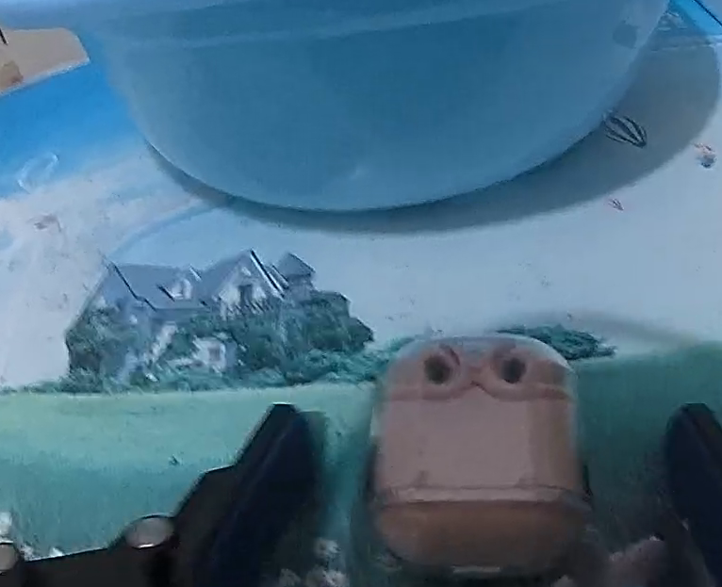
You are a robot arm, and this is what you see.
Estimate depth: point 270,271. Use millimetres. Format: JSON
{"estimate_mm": 164}

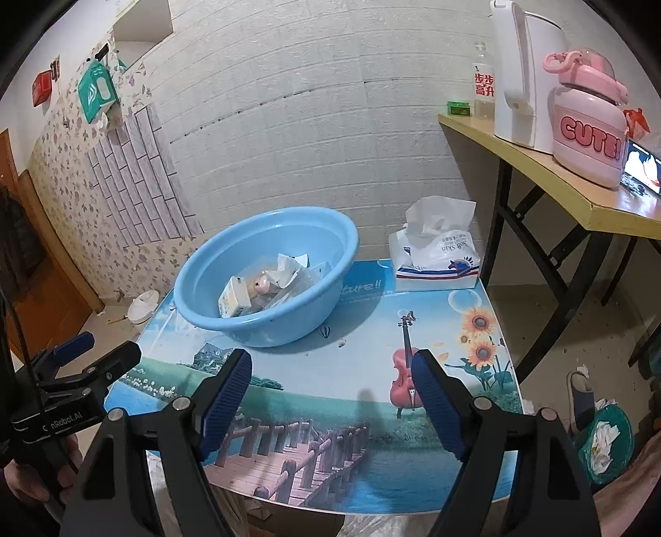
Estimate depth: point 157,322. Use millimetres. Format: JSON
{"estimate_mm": 396}

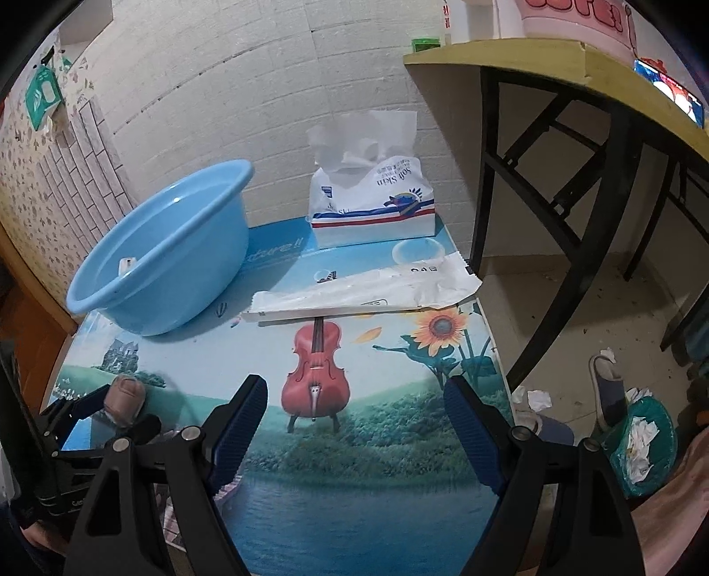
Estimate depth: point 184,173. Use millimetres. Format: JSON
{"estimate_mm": 625}

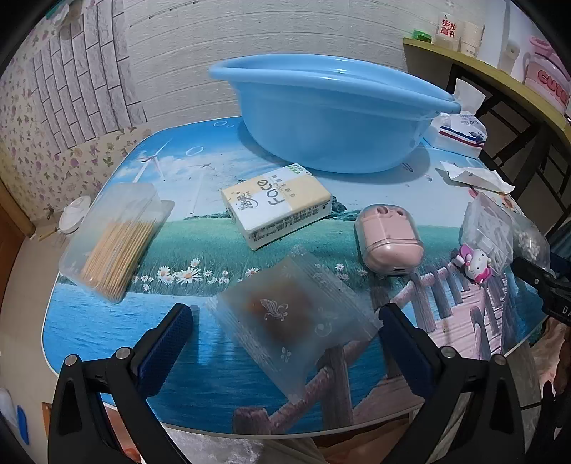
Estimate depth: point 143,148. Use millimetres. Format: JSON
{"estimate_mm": 250}

